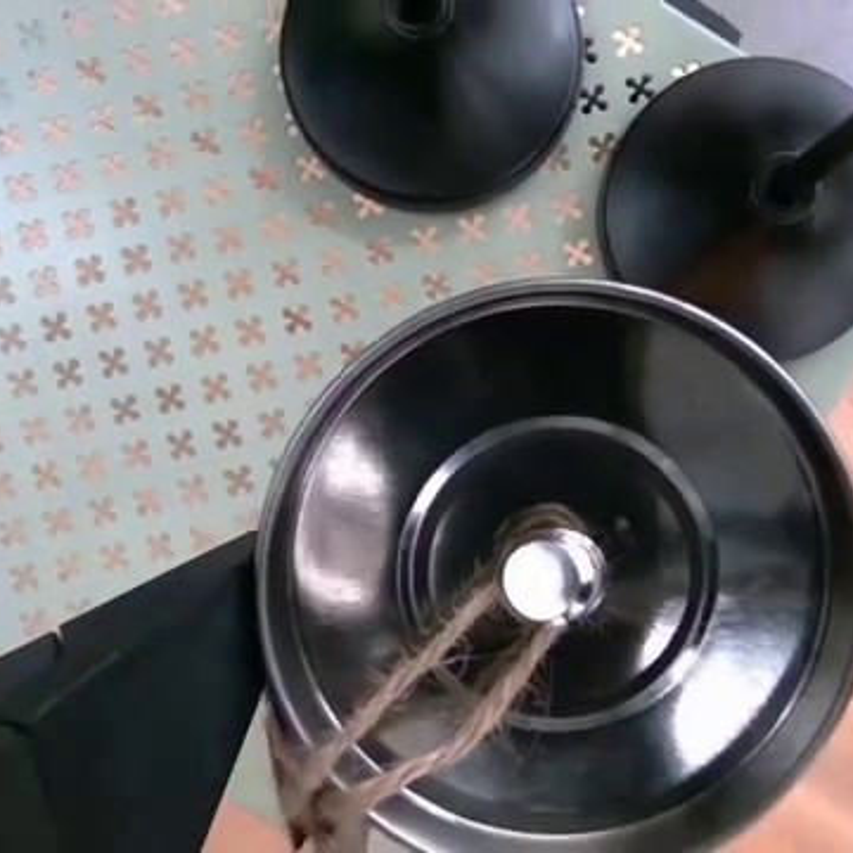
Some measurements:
Operator: Please report the distance between the lens and the silvery lidded jar @ [553, 581]. A rough figure will do.
Robot: 86 millimeters.
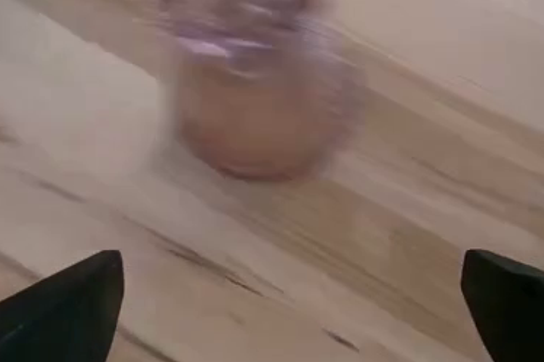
Operator: Please report the distance between the lens and the pink holder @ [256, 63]. A rough figure will do.
Robot: 185 millimeters.
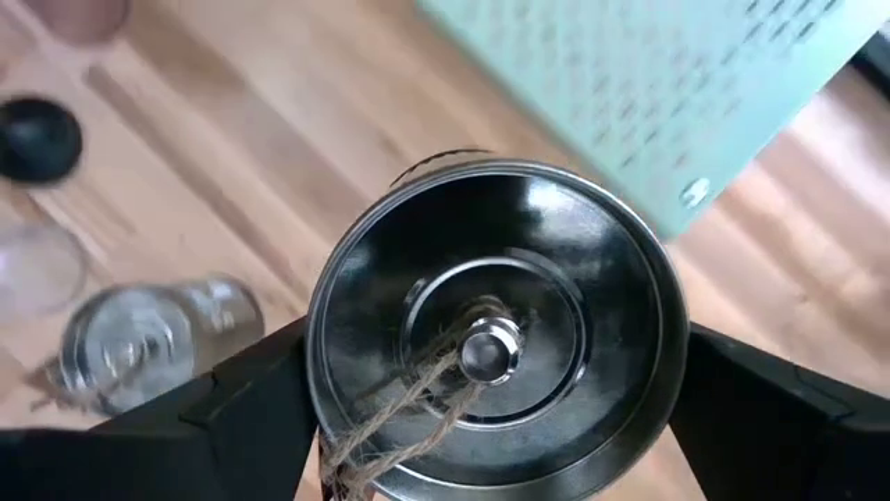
Operator: Please report the distance between the lens and the silvery jar @ [494, 327]. A rough figure will do.
Robot: 80 millimeters.
